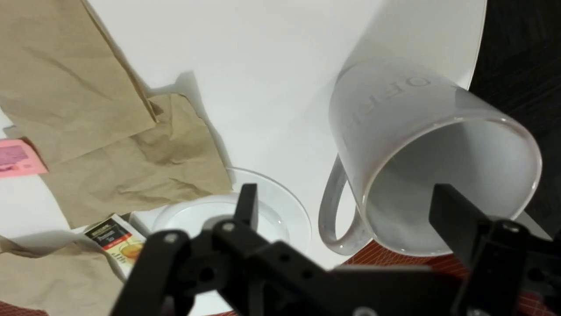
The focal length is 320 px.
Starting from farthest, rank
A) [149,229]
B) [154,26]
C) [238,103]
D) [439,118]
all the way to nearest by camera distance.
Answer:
[149,229] > [238,103] > [154,26] > [439,118]

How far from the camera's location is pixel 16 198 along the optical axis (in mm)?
289

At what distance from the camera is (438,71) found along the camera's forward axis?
0.803 feet

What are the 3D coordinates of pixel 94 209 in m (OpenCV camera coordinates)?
(-0.172, 0.046, 0.292)

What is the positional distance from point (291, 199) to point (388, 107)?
0.513ft

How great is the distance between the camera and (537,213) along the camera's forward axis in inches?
53.67

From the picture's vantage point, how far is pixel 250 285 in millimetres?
96

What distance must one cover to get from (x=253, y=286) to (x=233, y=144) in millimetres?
181

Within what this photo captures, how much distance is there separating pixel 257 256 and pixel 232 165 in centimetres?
19.1

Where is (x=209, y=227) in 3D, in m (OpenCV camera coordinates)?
(-0.071, 0.066, 0.309)

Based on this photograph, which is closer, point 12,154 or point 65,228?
point 12,154

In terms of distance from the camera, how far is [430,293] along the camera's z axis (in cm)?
8.6

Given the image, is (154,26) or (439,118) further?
(154,26)

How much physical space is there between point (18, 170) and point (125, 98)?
0.123 metres

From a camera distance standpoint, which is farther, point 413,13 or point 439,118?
point 413,13

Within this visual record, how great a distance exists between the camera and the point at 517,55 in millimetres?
995

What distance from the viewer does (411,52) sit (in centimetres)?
23.5

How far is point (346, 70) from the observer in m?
0.239

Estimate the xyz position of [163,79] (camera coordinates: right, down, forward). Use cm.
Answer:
(-8.8, -5.8, 23.5)

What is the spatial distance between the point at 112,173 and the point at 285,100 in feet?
0.520

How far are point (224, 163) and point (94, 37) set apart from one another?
0.129 meters

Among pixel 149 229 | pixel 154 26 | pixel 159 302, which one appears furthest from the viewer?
pixel 149 229

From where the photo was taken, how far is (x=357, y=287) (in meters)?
0.081
